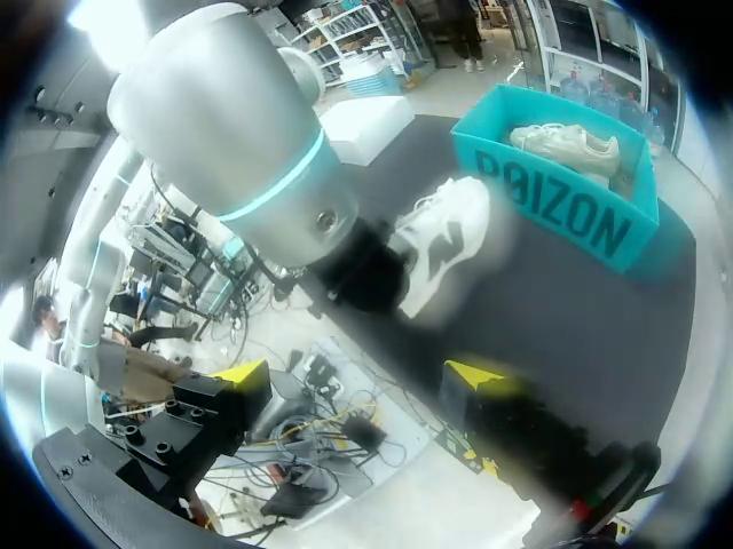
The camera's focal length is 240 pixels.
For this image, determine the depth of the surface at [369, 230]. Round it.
Around 23cm.

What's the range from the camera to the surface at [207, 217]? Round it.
Approximately 366cm.

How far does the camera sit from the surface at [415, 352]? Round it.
About 39cm from the camera.

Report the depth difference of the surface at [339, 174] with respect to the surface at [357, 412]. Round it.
That's about -84cm.

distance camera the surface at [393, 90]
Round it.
It's about 217cm away.

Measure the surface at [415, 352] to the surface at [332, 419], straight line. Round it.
I get 87cm.

